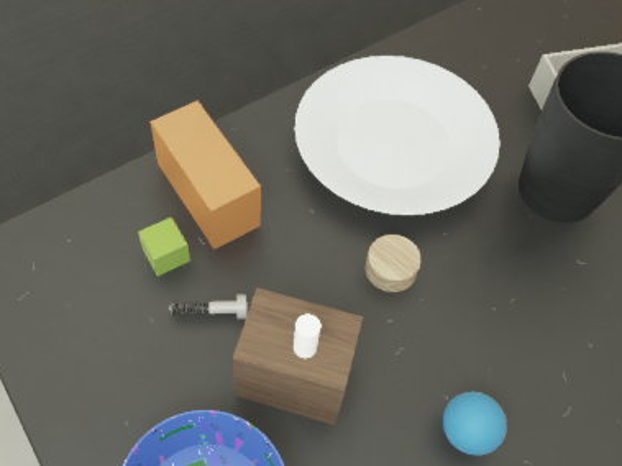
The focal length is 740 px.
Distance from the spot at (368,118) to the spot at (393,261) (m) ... 0.163
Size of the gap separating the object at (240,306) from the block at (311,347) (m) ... 0.011
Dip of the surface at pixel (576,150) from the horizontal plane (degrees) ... 87
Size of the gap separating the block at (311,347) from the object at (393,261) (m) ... 0.064
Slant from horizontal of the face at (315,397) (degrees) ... 90
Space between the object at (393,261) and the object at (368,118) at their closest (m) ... 0.019
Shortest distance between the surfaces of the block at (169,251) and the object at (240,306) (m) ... 0.032
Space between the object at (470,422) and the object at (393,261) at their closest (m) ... 0.097
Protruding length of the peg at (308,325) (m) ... 0.034
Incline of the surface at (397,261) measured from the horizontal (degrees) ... 0
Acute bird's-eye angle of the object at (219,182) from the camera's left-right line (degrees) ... 57
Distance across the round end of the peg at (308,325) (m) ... 0.016
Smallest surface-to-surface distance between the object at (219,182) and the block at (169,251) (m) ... 0.022
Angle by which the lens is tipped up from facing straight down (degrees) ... 31
